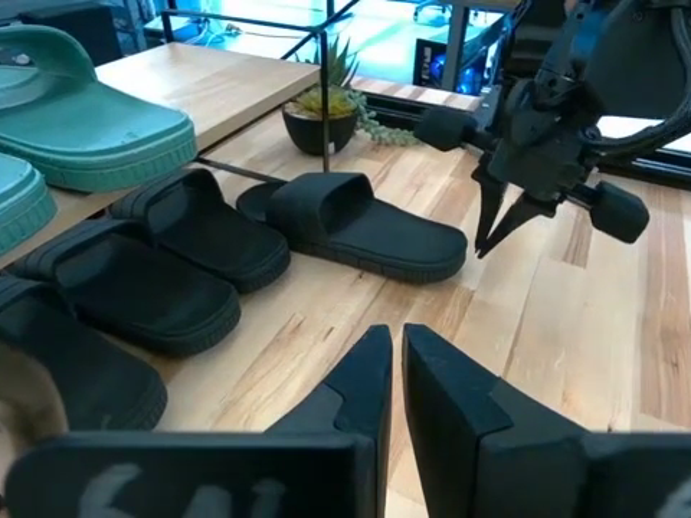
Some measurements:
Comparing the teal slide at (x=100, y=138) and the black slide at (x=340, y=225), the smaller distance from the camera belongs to the teal slide.
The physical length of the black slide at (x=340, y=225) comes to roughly 24.2 cm.
